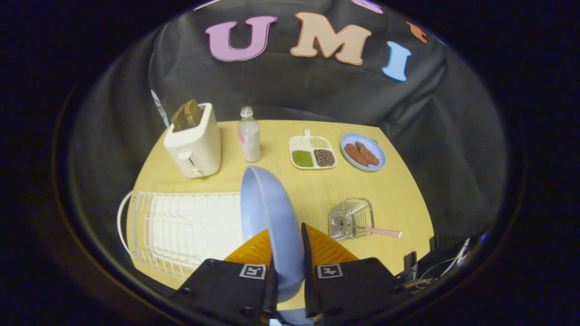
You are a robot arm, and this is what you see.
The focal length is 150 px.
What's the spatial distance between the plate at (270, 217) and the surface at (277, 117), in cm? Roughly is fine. Straight line: 78 centimeters.
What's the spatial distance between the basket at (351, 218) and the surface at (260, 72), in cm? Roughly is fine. Straight line: 75 centimeters.
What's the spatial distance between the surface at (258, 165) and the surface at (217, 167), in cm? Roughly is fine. Straight line: 13 centimeters.
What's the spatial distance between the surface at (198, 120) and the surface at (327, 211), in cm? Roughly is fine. Straight line: 48 centimeters.
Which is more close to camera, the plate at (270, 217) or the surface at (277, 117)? The plate at (270, 217) is nearer.
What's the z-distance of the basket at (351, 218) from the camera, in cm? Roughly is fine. I'd estimate 37 centimeters.
